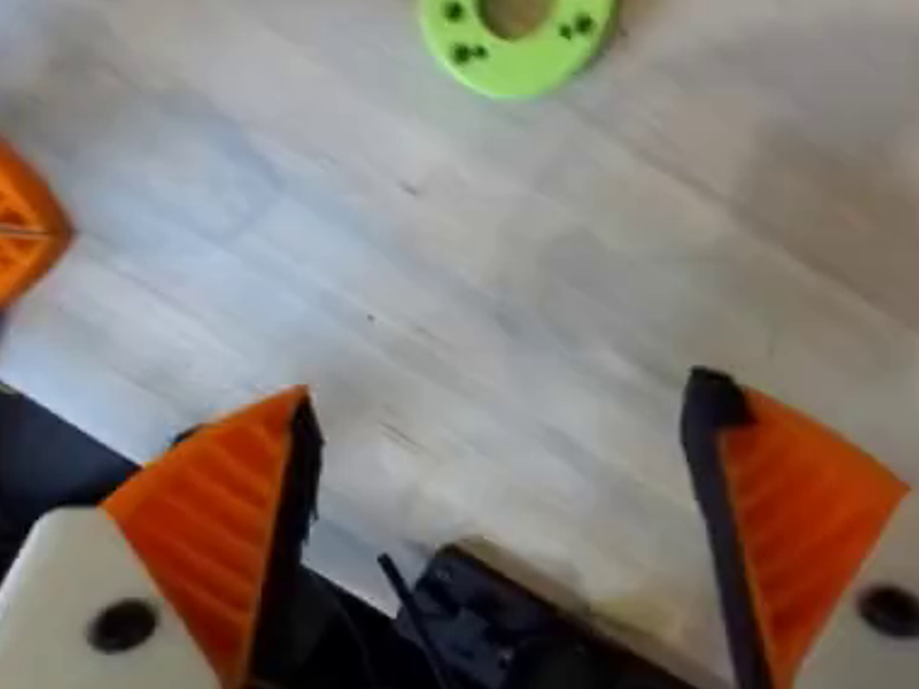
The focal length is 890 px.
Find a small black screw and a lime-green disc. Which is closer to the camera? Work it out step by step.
Small black screw: pixel (122, 629), depth ≈ 12.9 cm
Lime-green disc: pixel (509, 66), depth ≈ 41.9 cm
Compare the depths: 12.9 < 41.9
Closer to the camera: small black screw
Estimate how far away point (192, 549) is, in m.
0.15
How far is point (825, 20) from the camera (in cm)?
40.9
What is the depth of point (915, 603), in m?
0.11
